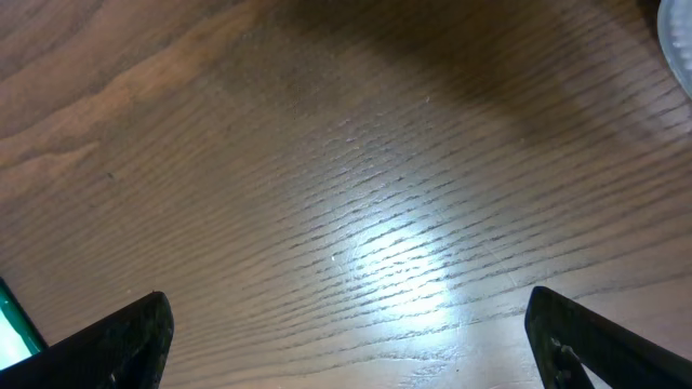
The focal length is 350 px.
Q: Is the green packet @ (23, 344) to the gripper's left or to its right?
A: left
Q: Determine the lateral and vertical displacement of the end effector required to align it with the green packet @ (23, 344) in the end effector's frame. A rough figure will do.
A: 22 cm to the left / 12 cm down
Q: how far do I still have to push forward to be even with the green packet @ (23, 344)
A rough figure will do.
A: 10 cm
